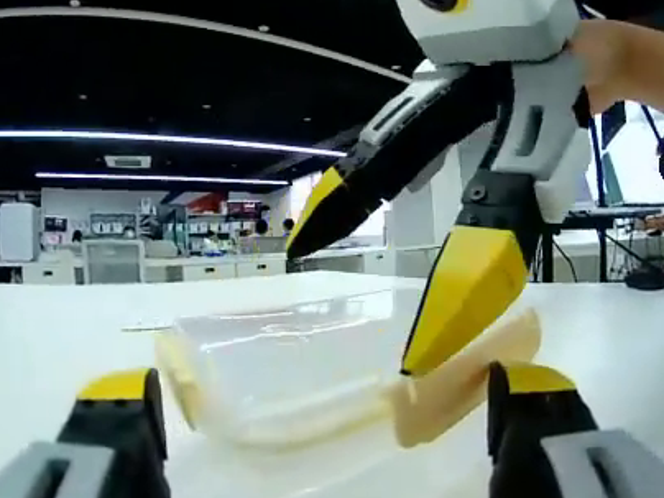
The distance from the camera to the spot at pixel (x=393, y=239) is 459 centimetres.
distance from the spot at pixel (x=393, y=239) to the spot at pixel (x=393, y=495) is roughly 453 centimetres
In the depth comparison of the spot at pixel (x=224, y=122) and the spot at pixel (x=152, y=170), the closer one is the spot at pixel (x=224, y=122).
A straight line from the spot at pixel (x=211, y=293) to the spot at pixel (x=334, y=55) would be 299 centimetres long.
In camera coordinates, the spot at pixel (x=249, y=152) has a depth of 534 centimetres.
